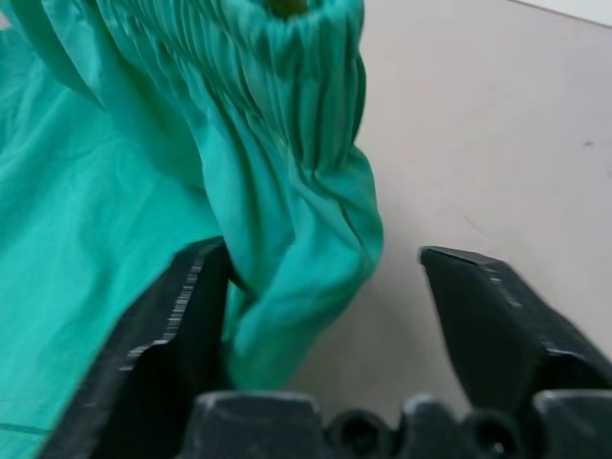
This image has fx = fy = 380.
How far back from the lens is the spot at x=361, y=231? 82 mm
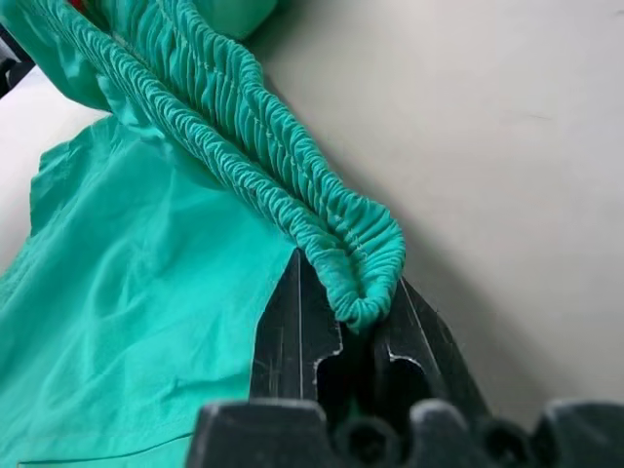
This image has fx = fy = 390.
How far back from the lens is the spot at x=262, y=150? 88 mm
